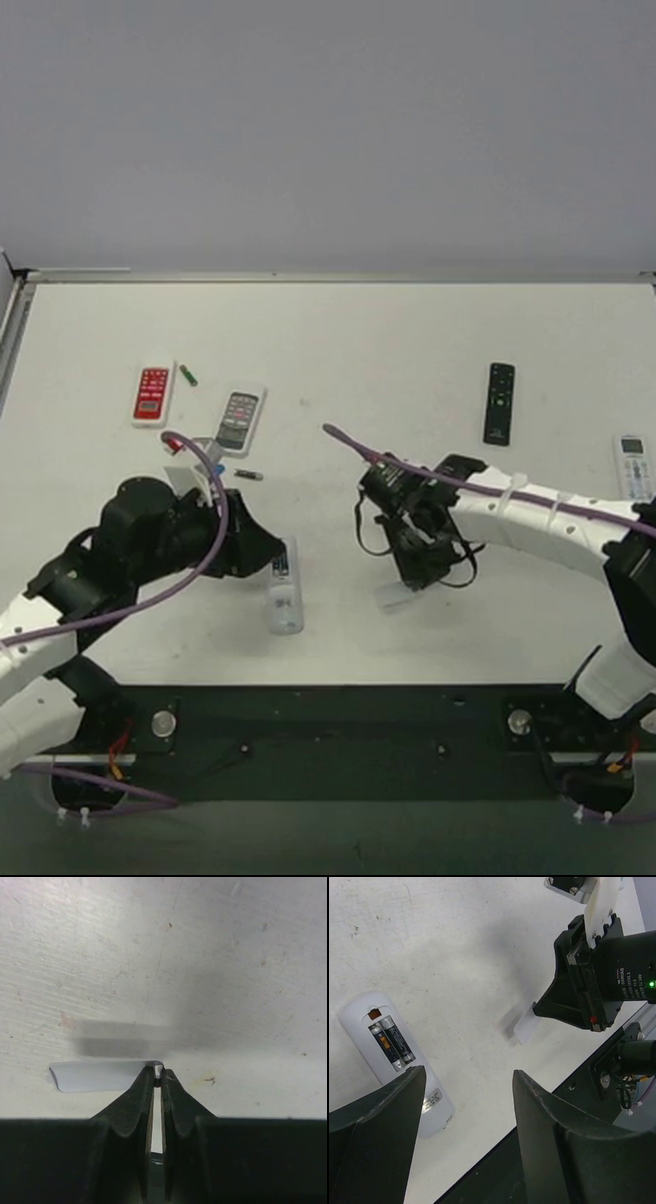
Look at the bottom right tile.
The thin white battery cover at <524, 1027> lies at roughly 13.1 inches from the camera.
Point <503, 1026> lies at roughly 13.1 inches from the camera.
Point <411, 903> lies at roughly 10.4 inches from the camera.
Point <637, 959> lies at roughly 8.5 inches from the camera.
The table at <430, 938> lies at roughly 10.9 inches from the camera.
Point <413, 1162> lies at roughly 9.9 inches from the camera.
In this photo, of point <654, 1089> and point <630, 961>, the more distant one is point <654, 1089>.
